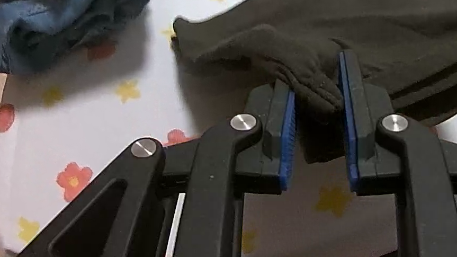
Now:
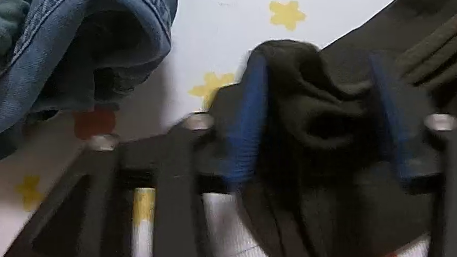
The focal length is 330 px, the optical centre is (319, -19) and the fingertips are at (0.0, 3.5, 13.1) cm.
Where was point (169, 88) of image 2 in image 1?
[149, 33]
